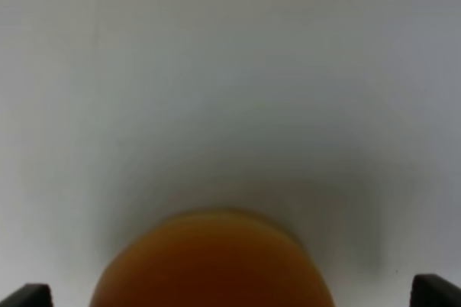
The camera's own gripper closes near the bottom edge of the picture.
> Along the hand's own axes, what displacement gets it to the peach at (x=213, y=295)?
0.5 centimeters to the left, then 0.8 centimeters up, then 0.7 centimeters back
